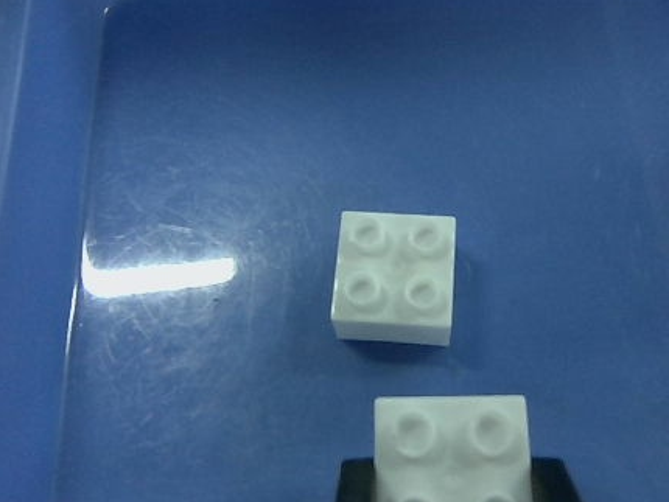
Query: What distance is the surface at 266,291 from the camera at, in cm?
Result: 21
Query: Could you estimate how far the surface at 655,437 is from the camera, in cm?
Result: 19
Query: Depth reading at the surface at 416,112, in cm?
Result: 23
Query: distance from the surface at 416,112 to the surface at 318,473, in cm?
Result: 11
Query: Camera distance of the surface at 318,473, in cm?
Result: 19
Query: Identify the one closer to the camera: the surface at 436,417 or the surface at 10,216.
Result: surface at 436,417
Query: What is the direct line distance between the surface at 655,437 and the surface at 10,216, in cm?
Result: 18
